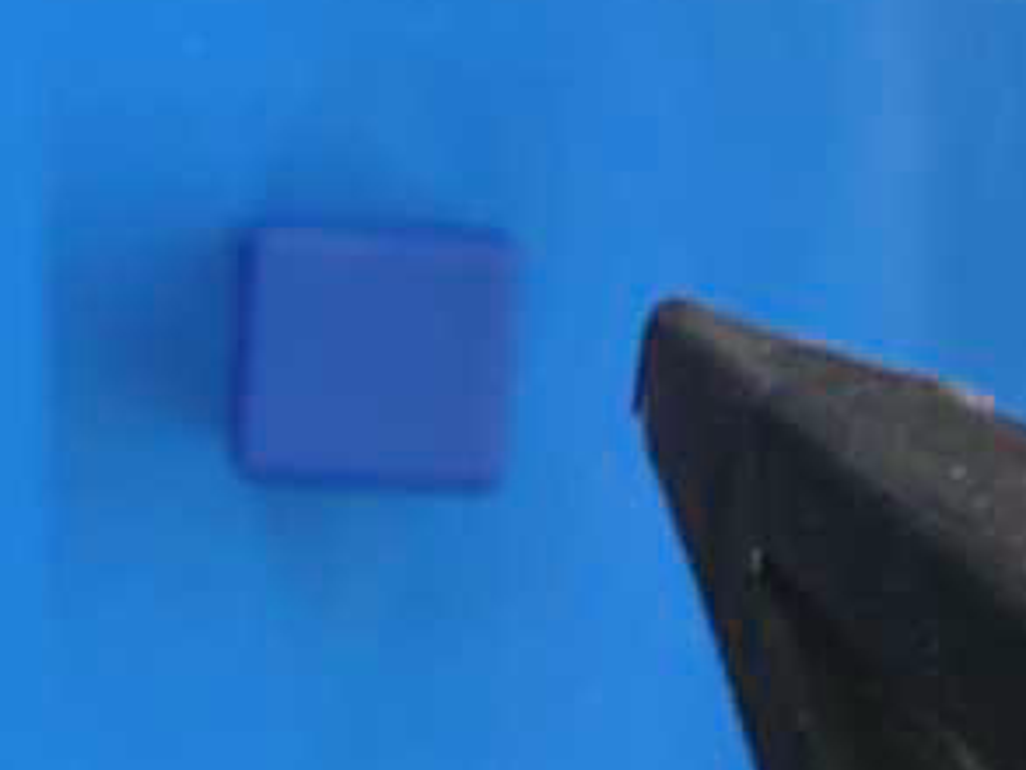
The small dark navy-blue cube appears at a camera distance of 31.9 cm.
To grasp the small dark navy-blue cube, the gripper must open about 4.1 cm.
